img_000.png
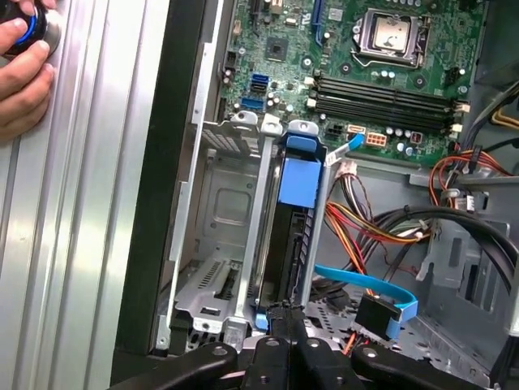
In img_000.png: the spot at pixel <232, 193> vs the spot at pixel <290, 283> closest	the spot at pixel <290, 283>
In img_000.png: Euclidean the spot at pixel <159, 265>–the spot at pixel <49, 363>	29.3 cm
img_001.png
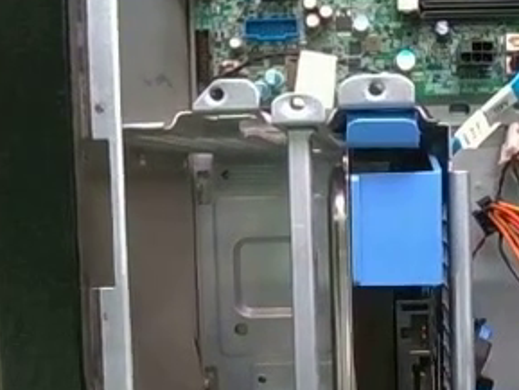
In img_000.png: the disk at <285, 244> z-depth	19.2 cm
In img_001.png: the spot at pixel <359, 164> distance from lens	16.5 cm
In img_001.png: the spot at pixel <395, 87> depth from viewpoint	16.0 cm
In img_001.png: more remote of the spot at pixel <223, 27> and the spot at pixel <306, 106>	the spot at pixel <223, 27>
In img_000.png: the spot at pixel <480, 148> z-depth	28.7 cm
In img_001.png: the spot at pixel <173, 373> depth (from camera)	27.6 cm
